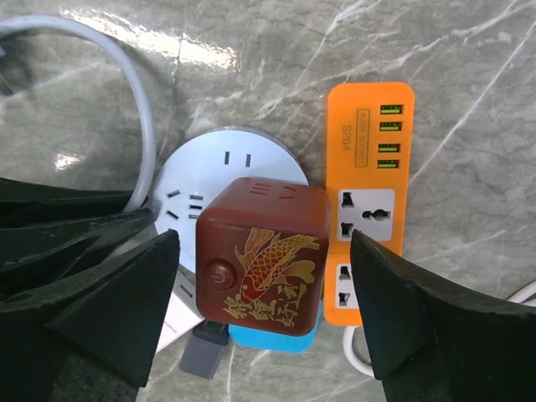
**Would sliding the orange power strip leftward in the image start closing the horizontal gap to the round pale-blue socket disc? Answer in JSON.**
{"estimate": "yes"}

**If the photo were cut vertically halfway between the dark red cube plug at x=264, y=250 and the orange power strip, would the orange power strip be on the right or left piece? Answer in JSON.**
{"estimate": "right"}

**Leaving out the nearer of the blue adapter and the dark red cube plug at x=264, y=250 to the camera, is the blue adapter the one left? Answer in JSON.**
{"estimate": "yes"}

**If a photographer sorted just the dark red cube plug at x=264, y=250 and the orange power strip into near and far layers, would the orange power strip go in the foreground or the background? Answer in JSON.**
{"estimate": "the background"}

